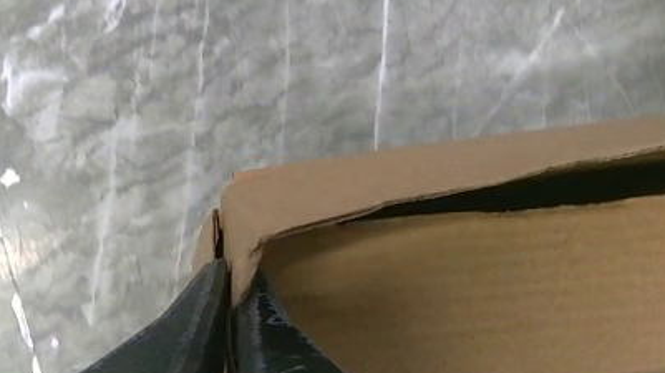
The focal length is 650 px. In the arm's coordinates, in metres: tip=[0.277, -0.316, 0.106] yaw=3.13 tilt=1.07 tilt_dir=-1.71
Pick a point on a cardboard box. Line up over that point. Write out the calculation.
Cardboard box: at (544, 261)
Going straight down, the gripper lands at: (187, 293)
Error right in the image ≈ 0.084 m
Error up in the image ≈ 0.008 m
Image right, in the arm's axes = (cos(yaw), sin(yaw)) = (cos(3.13), sin(3.13)) = (-1.000, 0.012)
Image up, in the arm's axes = (-sin(yaw), cos(yaw)) = (-0.012, -1.000)
Move = error right × image right + error up × image up = 0.084 × (-1.000, 0.012) + 0.008 × (-0.012, -1.000) = (-0.084, -0.007) m
Target = tip + move = (0.277, -0.316) + (-0.084, -0.007) = (0.193, -0.323) m
Distance to move = √((-0.084)² + (-0.007)²) = 0.084 m
Lined up before moving (within 0.02 m)? 0.084 ≥ 0.02, so no
